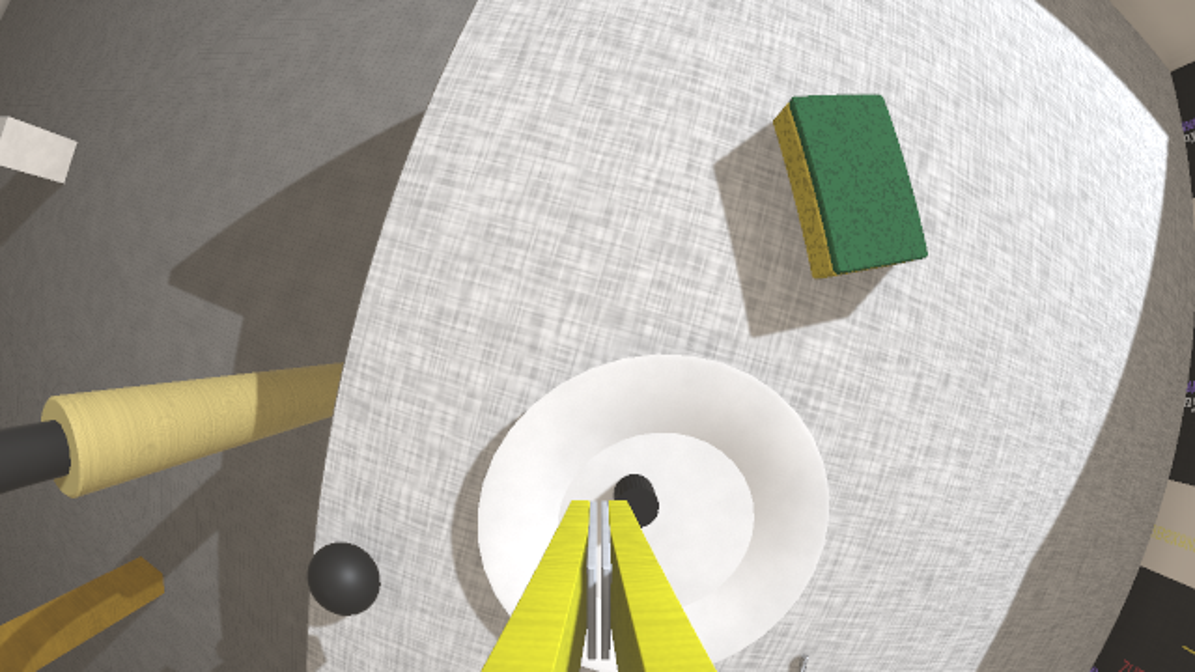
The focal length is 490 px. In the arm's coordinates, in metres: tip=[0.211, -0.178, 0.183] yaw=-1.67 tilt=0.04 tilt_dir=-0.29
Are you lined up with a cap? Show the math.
Cap: pixel (639, 497)
Going straight down, the gripper lands at: (596, 431)
Offset right in the picture ~ 0.020 m
Offset up in the picture ~ -0.028 m
Picture right, in the arm's axes = (cos(yaw), sin(yaw)) = (cos(-1.67), sin(-1.67)) = (-0.099, -0.995)
Picture up, in the arm's axes = (-sin(yaw), cos(yaw)) = (0.995, -0.099)
Move = offset right * picture right + offset up * picture up = 0.020 * (-0.099, -0.995) + (-0.028) * (0.995, -0.099) = (-0.030, -0.017) m
Goal = tip + move = (0.211, -0.178) + (-0.030, -0.017) = (0.181, -0.195) m
Distance to move = sqrt((-0.030)**2 + (-0.017)**2) = 0.034 m
Lined up (within 0.02 m)? 0.034 >= 0.02, so no
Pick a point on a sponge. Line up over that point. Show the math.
Sponge: pixel (848, 183)
Going straight down, the gripper lands at: (596, 431)
Offset right in the picture ~ 0.126 m
Offset up in the picture ~ 0.122 m
Picture right, in the arm's axes = (cos(yaw), sin(yaw)) = (cos(-1.67), sin(-1.67)) = (-0.099, -0.995)
Picture up, in the arm's axes = (-sin(yaw), cos(yaw)) = (0.995, -0.099)
Move = offset right * picture right + offset up * picture up = 0.126 * (-0.099, -0.995) + 0.122 * (0.995, -0.099) = (0.109, -0.137) m
Goal = tip + move = (0.211, -0.178) + (0.109, -0.137) = (0.320, -0.315) m
Distance to move = sqrt(0.109**2 + (-0.137)**2) = 0.175 m
Lined up to begin with (within 0.02 m)? 0.175 >= 0.02, so no
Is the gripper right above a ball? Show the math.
Ball: pixel (344, 579)
Going straight down, the gripper lands at: (596, 431)
Offset right in the picture ~ -0.131 m
Offset up in the picture ~ -0.078 m
Picture right, in the arm's axes = (cos(yaw), sin(yaw)) = (cos(-1.67), sin(-1.67)) = (-0.099, -0.995)
Picture up, in the arm's axes = (-sin(yaw), cos(yaw)) = (0.995, -0.099)
Move = offset right * picture right + offset up * picture up = -0.131 * (-0.099, -0.995) + (-0.078) * (0.995, -0.099) = (-0.065, 0.138) m
Goal = tip + move = (0.211, -0.178) + (-0.065, 0.138) = (0.146, -0.040) m
Distance to move = sqrt((-0.065)**2 + 0.138**2) = 0.153 m
Lined up (within 0.02 m)? 0.153 >= 0.02, so no
